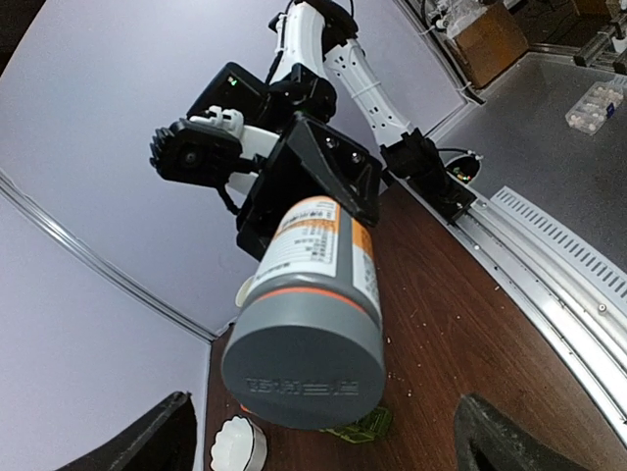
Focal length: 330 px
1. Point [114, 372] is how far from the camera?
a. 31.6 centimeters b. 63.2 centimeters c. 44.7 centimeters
b
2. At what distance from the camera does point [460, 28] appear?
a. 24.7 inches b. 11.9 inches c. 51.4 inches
a
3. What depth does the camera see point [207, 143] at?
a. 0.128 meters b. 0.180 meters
b
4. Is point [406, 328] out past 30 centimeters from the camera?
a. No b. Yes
b
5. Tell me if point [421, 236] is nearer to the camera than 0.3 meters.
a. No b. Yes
a
